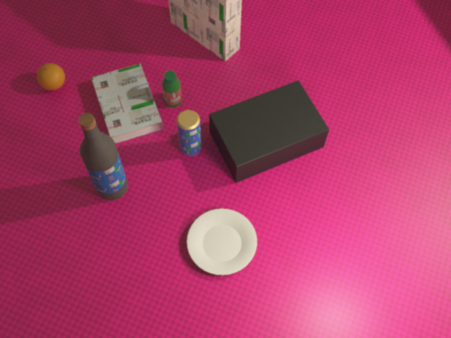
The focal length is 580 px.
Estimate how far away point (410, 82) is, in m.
1.538
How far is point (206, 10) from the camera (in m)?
1.453
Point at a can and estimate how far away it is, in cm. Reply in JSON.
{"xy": [189, 132], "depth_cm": 132.6}
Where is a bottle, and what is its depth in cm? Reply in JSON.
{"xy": [171, 89], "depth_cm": 142.5}
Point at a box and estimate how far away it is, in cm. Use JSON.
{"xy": [268, 130], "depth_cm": 136.4}
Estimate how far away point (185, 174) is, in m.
1.407
